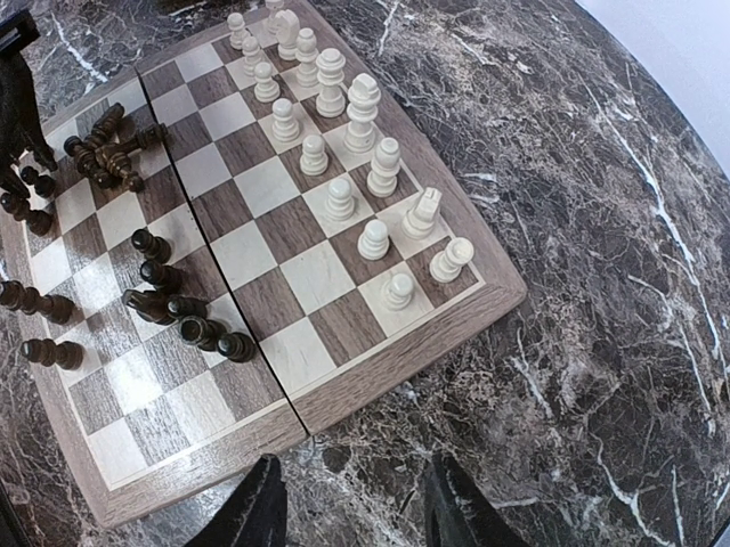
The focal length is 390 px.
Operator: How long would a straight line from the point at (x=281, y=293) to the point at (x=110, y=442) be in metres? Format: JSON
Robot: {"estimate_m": 0.13}
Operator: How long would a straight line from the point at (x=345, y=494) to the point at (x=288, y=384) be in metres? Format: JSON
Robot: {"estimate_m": 0.08}
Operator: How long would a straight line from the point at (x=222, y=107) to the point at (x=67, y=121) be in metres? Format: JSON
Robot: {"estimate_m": 0.13}
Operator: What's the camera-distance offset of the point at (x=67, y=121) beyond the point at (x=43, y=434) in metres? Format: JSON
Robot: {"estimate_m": 0.03}
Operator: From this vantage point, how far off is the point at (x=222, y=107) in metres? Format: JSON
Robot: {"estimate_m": 0.23}
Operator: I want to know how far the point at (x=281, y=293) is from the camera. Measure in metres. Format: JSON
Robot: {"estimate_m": 0.20}
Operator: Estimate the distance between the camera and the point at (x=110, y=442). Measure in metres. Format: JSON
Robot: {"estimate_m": 0.17}
